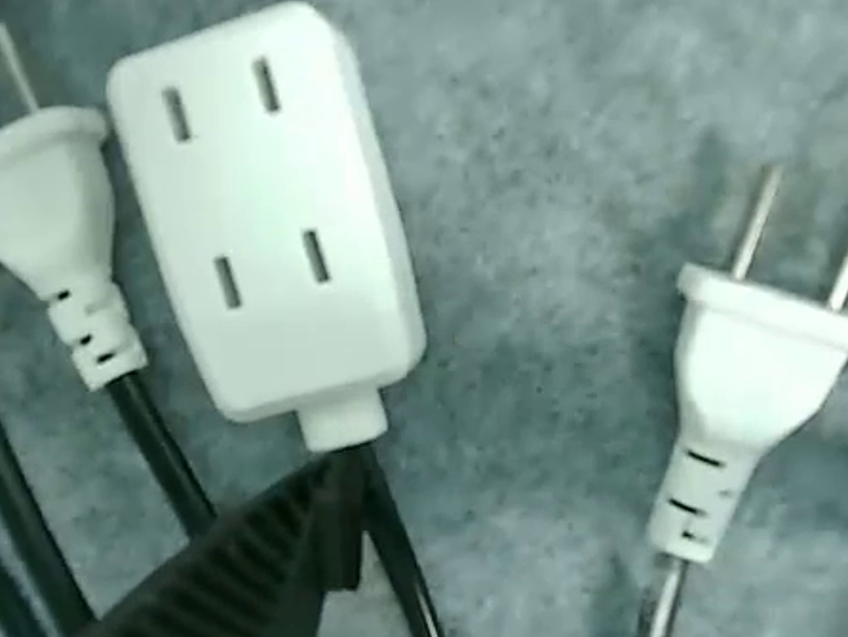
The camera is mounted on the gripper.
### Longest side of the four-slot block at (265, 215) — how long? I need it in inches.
around 2.2 inches

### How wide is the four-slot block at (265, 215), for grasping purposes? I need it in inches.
around 1.2 inches

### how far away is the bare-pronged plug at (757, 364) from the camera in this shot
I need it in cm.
around 10.9 centimeters

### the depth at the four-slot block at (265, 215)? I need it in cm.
around 10.6 centimeters

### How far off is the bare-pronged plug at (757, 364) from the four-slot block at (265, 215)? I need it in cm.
around 6.5 centimeters

